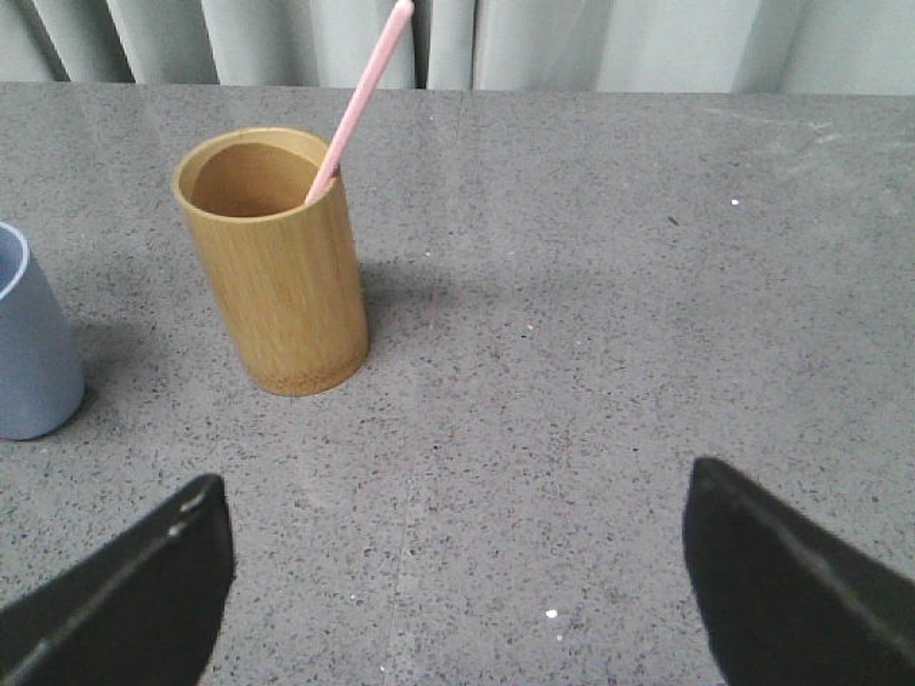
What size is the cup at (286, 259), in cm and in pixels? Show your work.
Actual size ≈ 14.7 cm
Endpoints: (236, 132), (336, 384)
Size in pixels = √((336 − 236)² + (384 − 132)²) = 271 px
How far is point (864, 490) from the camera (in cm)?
36.1
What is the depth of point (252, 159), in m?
0.370
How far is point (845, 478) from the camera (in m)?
0.366
